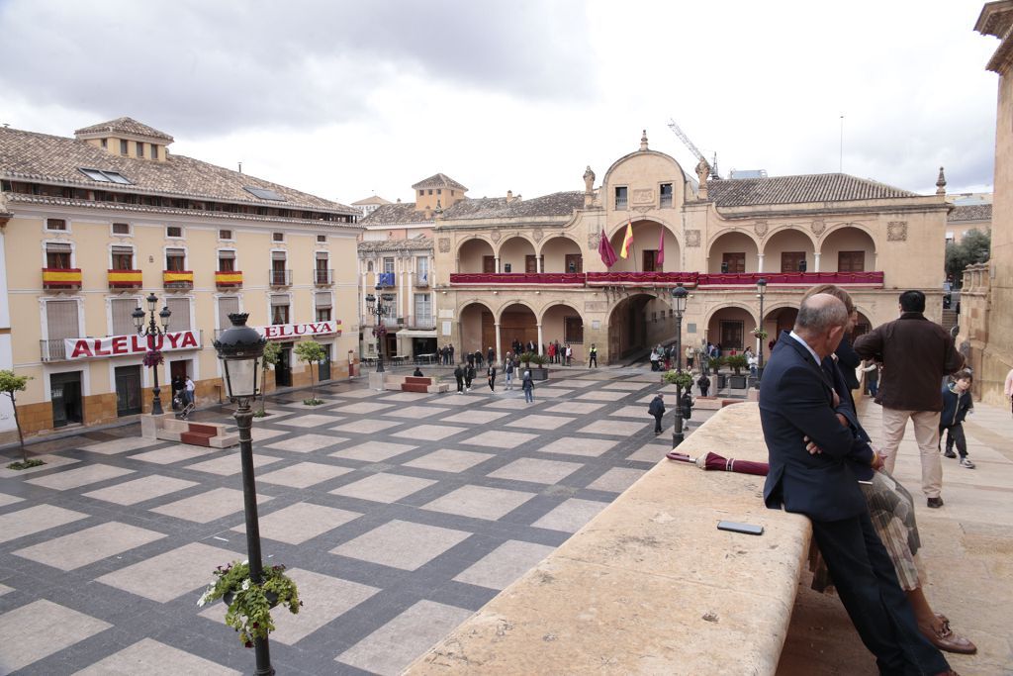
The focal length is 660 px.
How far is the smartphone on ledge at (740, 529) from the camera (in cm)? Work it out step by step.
Edges: (716, 524), (764, 531)
Actual span ~ 25.9 cm
Apparent span = sqrt((764 - 716)**2 + (531 - 524)**2) = 49 px
Depth = focal length * actual span / apparent span = 660 * 25.9 / 49 = 348.9 cm
